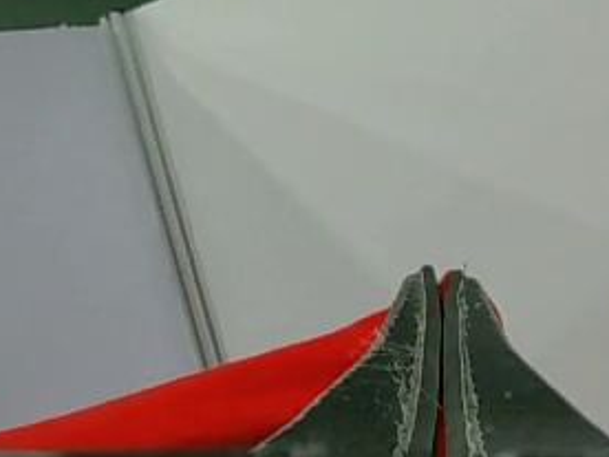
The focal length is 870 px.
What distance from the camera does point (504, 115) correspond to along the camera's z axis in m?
0.884

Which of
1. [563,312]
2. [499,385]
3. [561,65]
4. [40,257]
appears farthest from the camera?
[40,257]

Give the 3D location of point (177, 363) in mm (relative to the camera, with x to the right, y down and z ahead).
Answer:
(-170, 185, 1252)

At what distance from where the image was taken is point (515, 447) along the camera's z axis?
0.256 ft

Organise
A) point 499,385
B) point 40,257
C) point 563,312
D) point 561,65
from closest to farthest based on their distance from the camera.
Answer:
point 499,385
point 561,65
point 563,312
point 40,257

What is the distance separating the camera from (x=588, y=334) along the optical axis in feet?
2.946

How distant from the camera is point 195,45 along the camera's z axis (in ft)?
3.638

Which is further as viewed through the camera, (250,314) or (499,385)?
(250,314)

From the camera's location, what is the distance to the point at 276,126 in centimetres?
107.2

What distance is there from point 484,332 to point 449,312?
1.1 cm

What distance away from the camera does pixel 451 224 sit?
963 millimetres

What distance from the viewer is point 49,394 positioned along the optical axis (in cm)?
110.9

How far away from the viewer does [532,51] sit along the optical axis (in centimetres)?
84.4

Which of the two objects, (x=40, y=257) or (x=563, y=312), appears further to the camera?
(x=40, y=257)

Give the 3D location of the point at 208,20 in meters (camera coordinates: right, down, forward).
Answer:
(-0.115, -0.256, 1.086)

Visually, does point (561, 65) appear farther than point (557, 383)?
No

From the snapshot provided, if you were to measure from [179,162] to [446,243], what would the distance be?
0.401 metres

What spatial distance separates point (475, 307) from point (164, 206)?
1.104 metres

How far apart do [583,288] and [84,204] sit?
0.630m

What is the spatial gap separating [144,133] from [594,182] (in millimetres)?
614

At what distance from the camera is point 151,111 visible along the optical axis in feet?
3.918

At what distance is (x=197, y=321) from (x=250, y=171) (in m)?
0.247

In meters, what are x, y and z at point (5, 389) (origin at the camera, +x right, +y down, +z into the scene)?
(-0.336, 0.183, 1.070)
